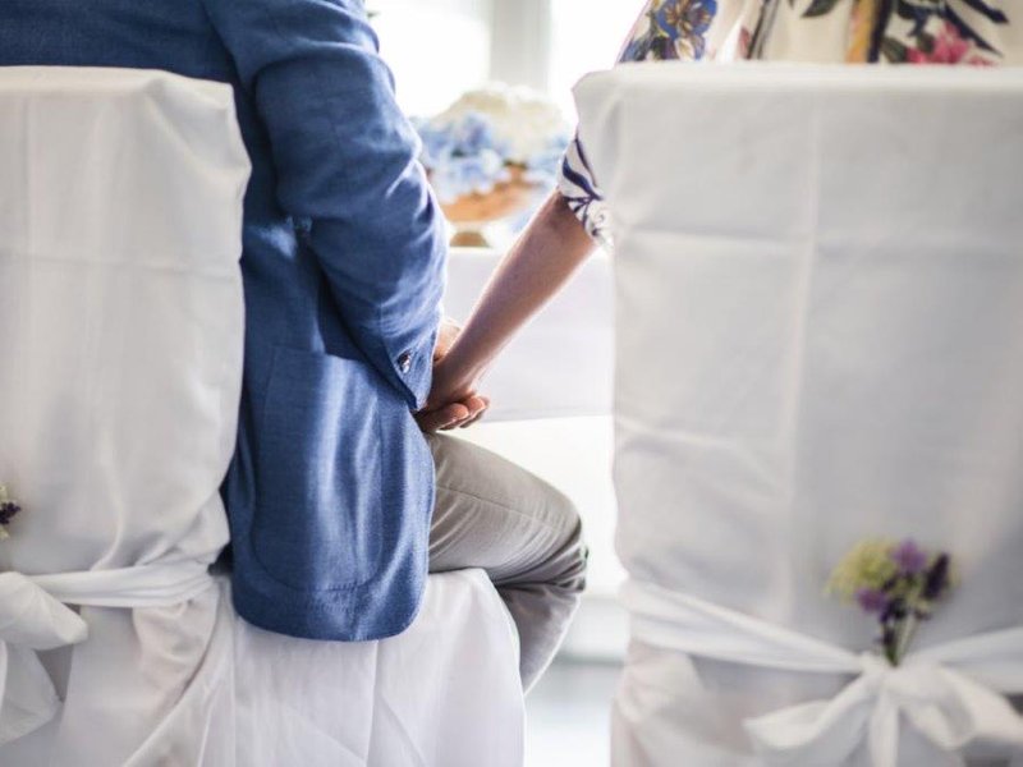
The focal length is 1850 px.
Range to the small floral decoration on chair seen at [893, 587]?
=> 1589 millimeters.
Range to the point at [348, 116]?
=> 1801 millimeters.
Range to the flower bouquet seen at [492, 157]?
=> 2627 millimeters.
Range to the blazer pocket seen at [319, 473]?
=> 1881 millimeters.
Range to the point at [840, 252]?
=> 1565 millimeters.
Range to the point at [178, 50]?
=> 1813 millimeters.
